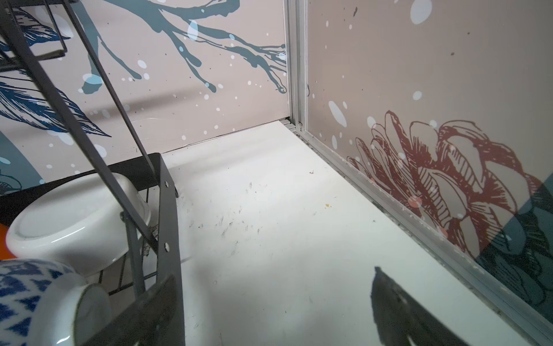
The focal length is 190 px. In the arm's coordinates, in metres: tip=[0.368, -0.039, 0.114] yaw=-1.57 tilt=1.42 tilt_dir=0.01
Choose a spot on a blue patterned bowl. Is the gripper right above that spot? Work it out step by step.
Blue patterned bowl: at (54, 310)
Spot straight below the gripper: below the image
Offset right in the image: about -0.128 m
Offset up in the image: about 0.001 m
Image right, in the arm's axes = (cos(yaw), sin(yaw)) = (cos(-1.57), sin(-1.57)) = (0.001, -1.000)
Image up, in the arm's axes = (-sin(yaw), cos(yaw)) = (1.000, 0.001)
Move = offset right * image right + offset up * image up = -0.128 * (0.001, -1.000) + 0.001 * (1.000, 0.001) = (0.001, 0.128) m
New position = tip + move = (0.368, -0.039) + (0.001, 0.128) = (0.369, 0.089) m
Distance to move = sqrt(0.001^2 + 0.128^2) = 0.128 m
Lined up (within 0.02 m)? 0.128 >= 0.02, so no
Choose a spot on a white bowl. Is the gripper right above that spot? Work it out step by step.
White bowl: at (68, 228)
Spot straight below the gripper: below the image
Offset right in the image: about -0.187 m
Offset up in the image: about 0.068 m
Image right, in the arm's axes = (cos(yaw), sin(yaw)) = (cos(-1.57), sin(-1.57)) = (0.001, -1.000)
Image up, in the arm's axes = (-sin(yaw), cos(yaw)) = (1.000, 0.001)
Move = offset right * image right + offset up * image up = -0.187 * (0.001, -1.000) + 0.068 * (1.000, 0.001) = (0.068, 0.187) m
New position = tip + move = (0.368, -0.039) + (0.068, 0.187) = (0.436, 0.148) m
Distance to move = sqrt(0.068^2 + 0.187^2) = 0.199 m
Lined up (within 0.02 m)? 0.199 >= 0.02, so no
